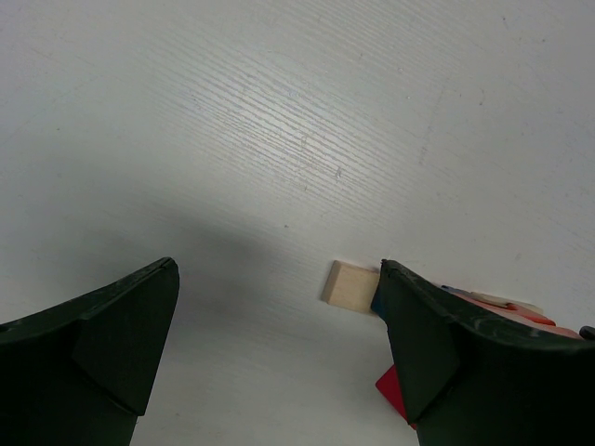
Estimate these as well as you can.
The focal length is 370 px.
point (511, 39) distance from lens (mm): 264
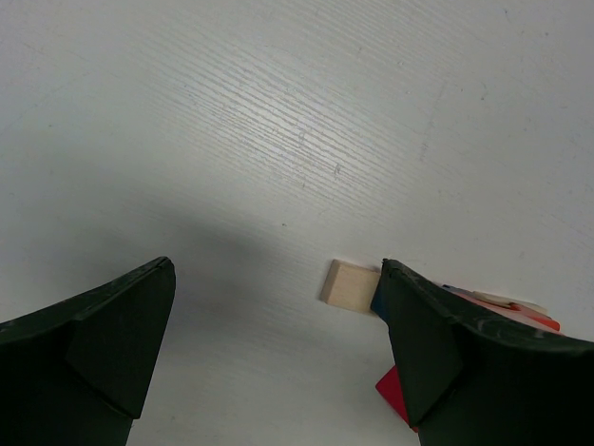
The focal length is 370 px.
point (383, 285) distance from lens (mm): 146
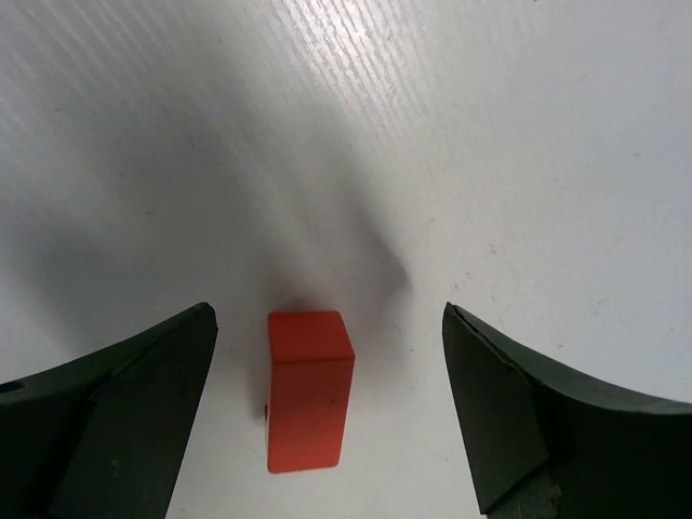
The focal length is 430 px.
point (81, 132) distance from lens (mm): 125
